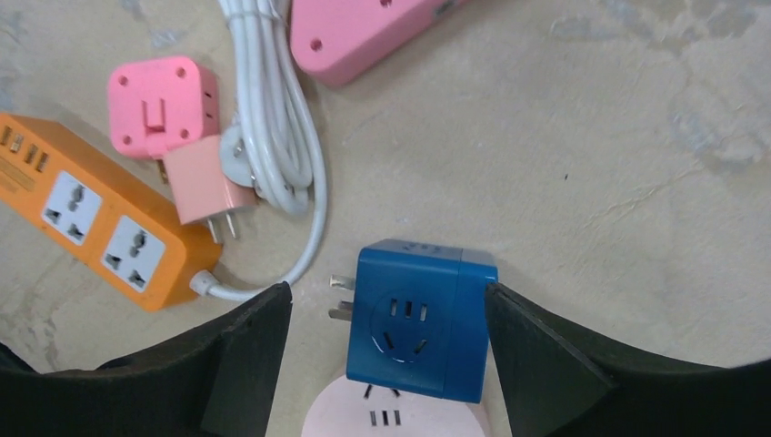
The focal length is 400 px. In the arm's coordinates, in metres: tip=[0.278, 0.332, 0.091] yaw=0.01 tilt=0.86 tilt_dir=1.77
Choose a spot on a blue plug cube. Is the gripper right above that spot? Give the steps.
Blue plug cube: at (418, 325)
Going straight down, the gripper lands at: (396, 287)
Gap right in the image ≈ 0.010 m
Gap up in the image ≈ -0.015 m
Image right, in the arm's axes = (cos(yaw), sin(yaw)) = (cos(0.01), sin(0.01)) = (1.000, 0.010)
Image up, in the arm's axes = (-sin(yaw), cos(yaw)) = (-0.010, 1.000)
Move = gap right × image right + gap up × image up = 0.010 × (1.000, 0.010) + (-0.015) × (-0.010, 1.000) = (0.010, -0.015) m
Target = tip + move = (0.278, 0.332) + (0.010, -0.015) = (0.288, 0.317) m
Distance to move = √(0.010² + (-0.015)²) = 0.018 m
Lined up (within 0.02 m)? 0.018 < 0.02, so yes
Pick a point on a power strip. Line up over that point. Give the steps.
Power strip: at (81, 199)
Going straight down, the gripper lands at: (396, 287)
Gap right in the image ≈ -0.196 m
Gap up in the image ≈ 0.042 m
Image right, in the arm's axes = (cos(yaw), sin(yaw)) = (cos(0.01), sin(0.01)) = (1.000, 0.010)
Image up, in the arm's axes = (-sin(yaw), cos(yaw)) = (-0.010, 1.000)
Move = gap right × image right + gap up × image up = -0.196 × (1.000, 0.010) + 0.042 × (-0.010, 1.000) = (-0.196, 0.040) m
Target = tip + move = (0.278, 0.332) + (-0.196, 0.040) = (0.082, 0.372) m
Distance to move = √((-0.196)² + 0.040²) = 0.200 m
Lined up already (within 0.02 m)? 0.200 ≥ 0.02, so no
